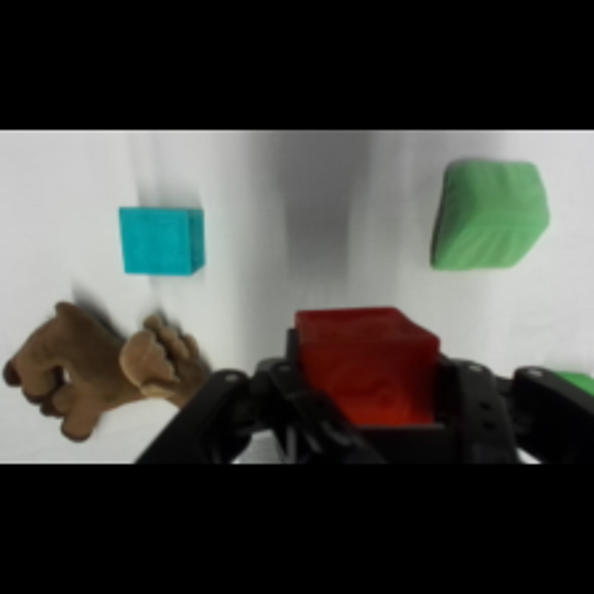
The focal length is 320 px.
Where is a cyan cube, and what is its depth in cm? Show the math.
Pixel: (163, 239)
Endpoints: (161, 208), (161, 274)
Apparent size = 274 - 208 = 66 px
Physical size ≈ 5.5 cm
Distance = focal length × physical size / apparent size = 320 × 5.5 / 66 = 26.7 cm
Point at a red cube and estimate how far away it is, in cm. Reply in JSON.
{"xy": [367, 364], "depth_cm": 12.6}
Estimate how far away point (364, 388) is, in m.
0.127
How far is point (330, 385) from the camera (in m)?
0.126
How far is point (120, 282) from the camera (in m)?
0.326
